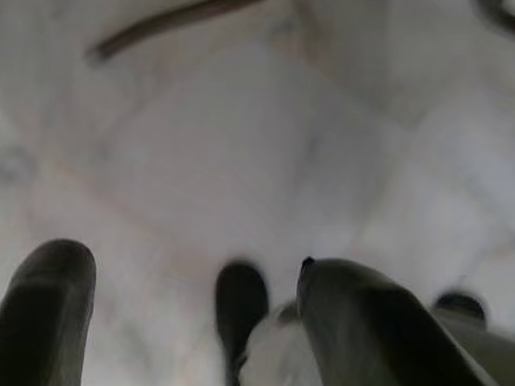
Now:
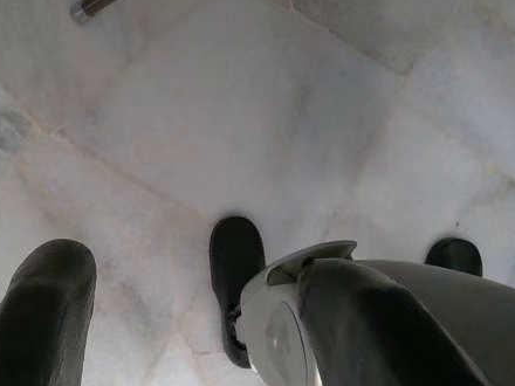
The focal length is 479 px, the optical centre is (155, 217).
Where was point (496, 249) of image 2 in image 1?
[502, 304]
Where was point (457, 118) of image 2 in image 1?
[462, 173]
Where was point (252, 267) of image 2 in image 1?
[258, 313]
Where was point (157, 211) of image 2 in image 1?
[163, 253]
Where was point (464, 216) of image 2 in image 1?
[469, 271]
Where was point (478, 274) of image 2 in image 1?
[482, 325]
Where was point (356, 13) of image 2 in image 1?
[365, 67]
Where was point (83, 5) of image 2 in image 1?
[99, 49]
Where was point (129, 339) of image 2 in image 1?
[129, 383]
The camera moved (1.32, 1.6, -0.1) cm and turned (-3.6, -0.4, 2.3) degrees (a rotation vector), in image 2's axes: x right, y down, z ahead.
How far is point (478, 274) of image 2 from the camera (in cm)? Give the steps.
Match in image 1: (482, 325)
Lens distortion: small
Corrected for the turn = (482, 325) rotated by (3.6, 0.4, -2.3) degrees = (487, 281)
Shift in x = 487 − 478 = 9 px, too small to triangulate
Depth ≈ 61.0 cm
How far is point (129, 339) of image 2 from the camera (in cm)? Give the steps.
Match in image 1: (129, 383)
Lens distortion: small
Corrected for the turn = (129, 383) rotated by (3.6, 0.4, -2.3) degrees = (139, 351)
Shift in y = 351 − 339 = 12 px
Pixels from centre = 351 − 217 = 134 px
Depth = (focal length × move down − pixels from centre × move ahead) / shift = (479 × 1.6 − 134 × (-0.1)) / 12 = (766.4 − (-13.4)) / 12 = 779.8 / 12 = 65.0 cm
